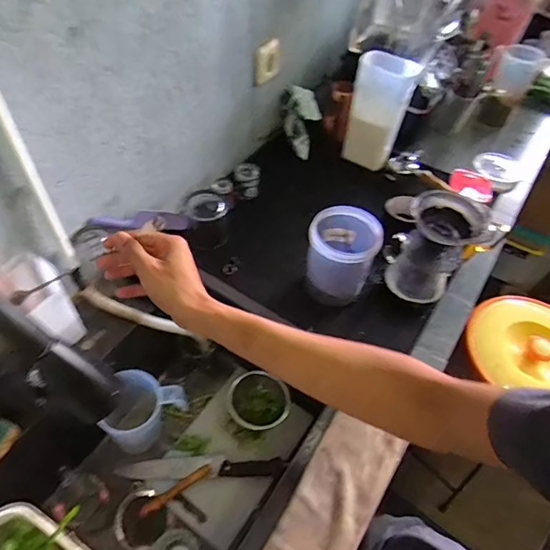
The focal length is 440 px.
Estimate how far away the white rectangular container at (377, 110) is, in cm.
100.9
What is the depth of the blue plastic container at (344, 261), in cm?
79.0
